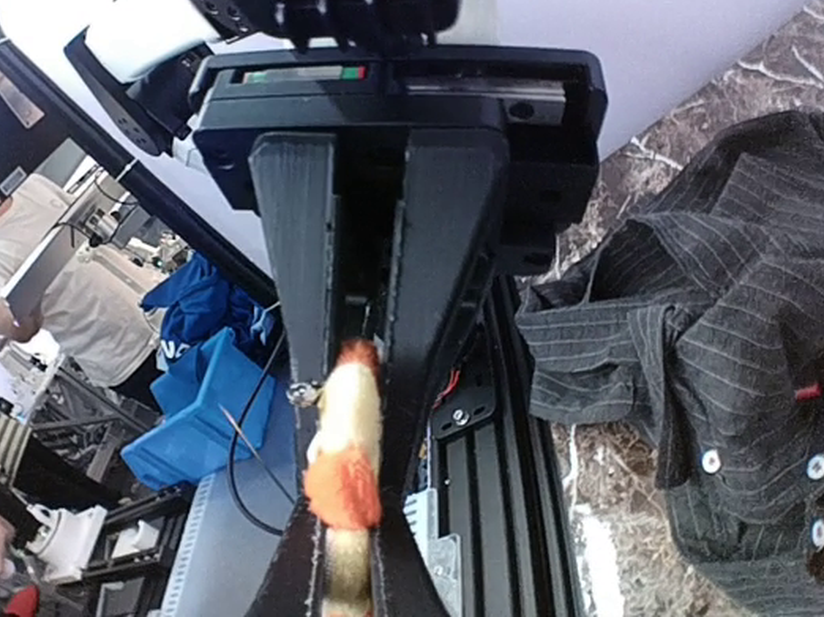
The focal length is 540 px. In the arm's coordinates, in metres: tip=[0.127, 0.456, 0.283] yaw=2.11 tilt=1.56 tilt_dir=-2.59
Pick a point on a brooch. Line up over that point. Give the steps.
Brooch: at (346, 459)
Where the gripper would land: below the picture
Offset right in the picture ≈ 0.012 m
Offset up in the picture ≈ -0.003 m
Picture right, in the arm's axes = (cos(yaw), sin(yaw)) = (cos(2.11), sin(2.11)) = (-0.513, 0.858)
Picture up, in the arm's axes = (-sin(yaw), cos(yaw)) = (-0.858, -0.513)
Move = offset right · picture right + offset up · picture up = 0.012 · (-0.513, 0.858) + (-0.003) · (-0.858, -0.513) = (-0.004, 0.012) m
Target = tip + move = (0.127, 0.456) + (-0.004, 0.012) = (0.123, 0.468) m
Distance to move = √((-0.004)² + 0.012²) = 0.013 m
Lined up already (within 0.02 m)? 0.013 < 0.02, so yes
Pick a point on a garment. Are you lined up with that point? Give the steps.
Garment: at (709, 333)
Where the gripper would land: below the picture
Offset right in the picture ≈ 0.100 m
Offset up in the picture ≈ 0.118 m
Picture right, in the arm's axes = (cos(yaw), sin(yaw)) = (cos(2.11), sin(2.11)) = (-0.513, 0.858)
Picture up, in the arm's axes = (-sin(yaw), cos(yaw)) = (-0.858, -0.513)
Move = offset right · picture right + offset up · picture up = 0.100 · (-0.513, 0.858) + 0.118 · (-0.858, -0.513) = (-0.153, 0.025) m
Target = tip + move = (0.127, 0.456) + (-0.153, 0.025) = (-0.026, 0.481) m
Distance to move = √((-0.153)² + 0.025²) = 0.155 m
Lined up (within 0.02 m)? 0.155 ≥ 0.02, so no
